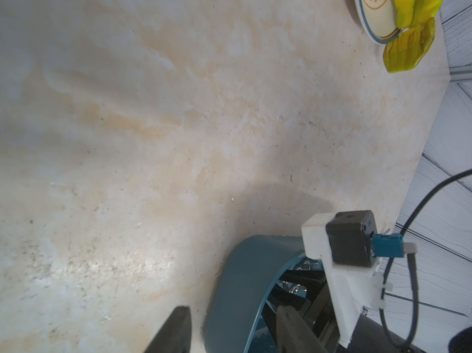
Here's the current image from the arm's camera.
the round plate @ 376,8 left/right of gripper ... Right.
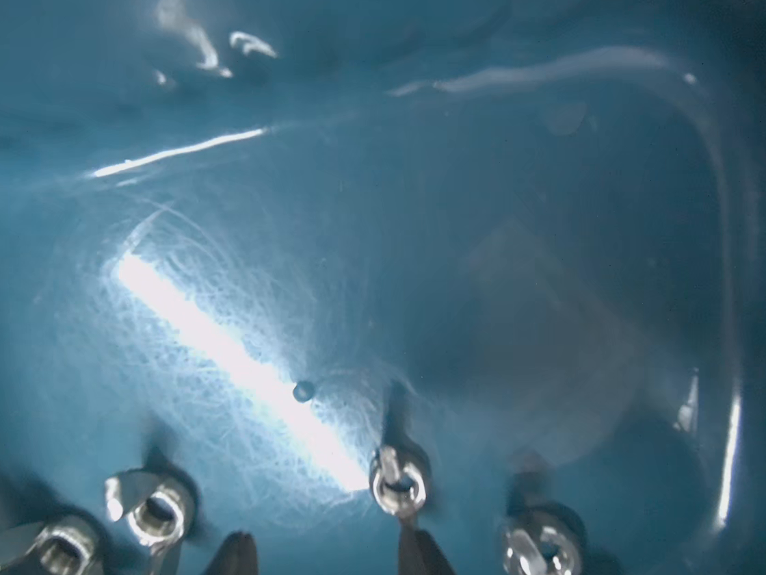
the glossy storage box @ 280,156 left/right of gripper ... Left.
